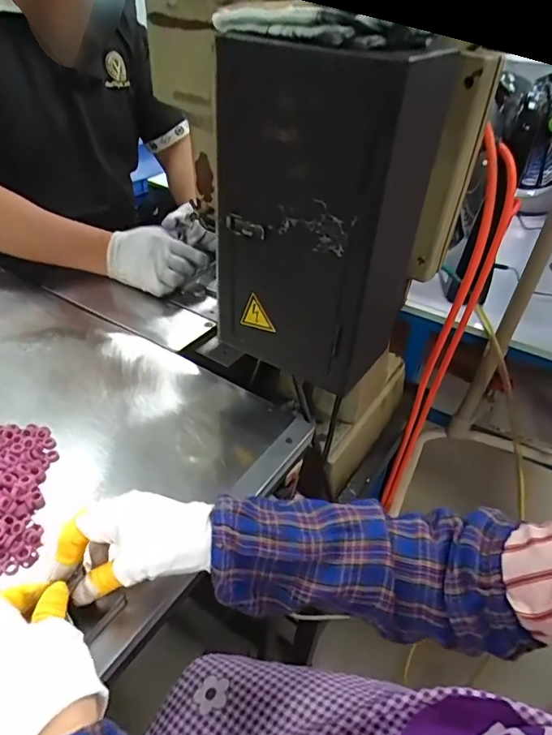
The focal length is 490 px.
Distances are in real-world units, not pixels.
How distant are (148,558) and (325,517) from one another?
5.43 inches

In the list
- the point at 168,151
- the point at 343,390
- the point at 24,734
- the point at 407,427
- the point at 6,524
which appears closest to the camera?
the point at 24,734

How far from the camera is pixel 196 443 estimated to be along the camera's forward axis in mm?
550

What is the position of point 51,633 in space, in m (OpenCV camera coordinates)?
(-0.145, 0.172, 0.317)

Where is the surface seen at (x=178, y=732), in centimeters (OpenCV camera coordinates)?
(-9.8, 37.1, 49.9)

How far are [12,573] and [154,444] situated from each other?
0.593ft

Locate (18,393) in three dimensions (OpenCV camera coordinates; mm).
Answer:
(-314, 31, 599)

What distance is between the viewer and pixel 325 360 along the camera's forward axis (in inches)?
20.24

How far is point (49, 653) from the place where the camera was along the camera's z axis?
0.30 meters

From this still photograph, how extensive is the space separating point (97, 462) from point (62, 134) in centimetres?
66.6

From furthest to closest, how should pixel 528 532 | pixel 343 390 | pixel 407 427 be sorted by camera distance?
pixel 407 427
pixel 343 390
pixel 528 532

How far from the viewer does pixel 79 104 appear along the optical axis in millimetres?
887

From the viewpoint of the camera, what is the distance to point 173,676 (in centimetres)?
96.7

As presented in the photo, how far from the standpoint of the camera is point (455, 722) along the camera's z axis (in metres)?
0.45

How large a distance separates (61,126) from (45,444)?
641 mm

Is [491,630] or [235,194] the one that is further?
[235,194]

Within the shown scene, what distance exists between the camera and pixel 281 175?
427 millimetres

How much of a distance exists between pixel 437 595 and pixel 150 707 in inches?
33.03

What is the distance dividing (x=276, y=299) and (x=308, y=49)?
0.22 metres

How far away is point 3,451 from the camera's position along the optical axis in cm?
49.5

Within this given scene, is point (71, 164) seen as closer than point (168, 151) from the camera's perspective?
Yes

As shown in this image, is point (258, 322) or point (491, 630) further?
point (258, 322)

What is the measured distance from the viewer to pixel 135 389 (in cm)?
59.8
